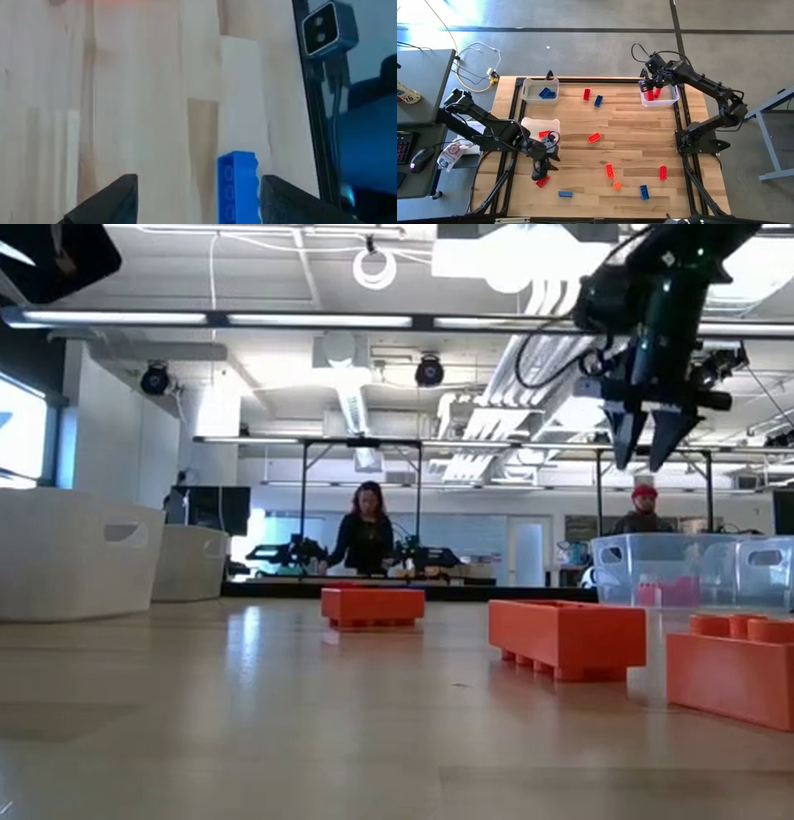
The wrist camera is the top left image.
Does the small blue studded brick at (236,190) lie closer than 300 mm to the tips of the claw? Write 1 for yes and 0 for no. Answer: 1
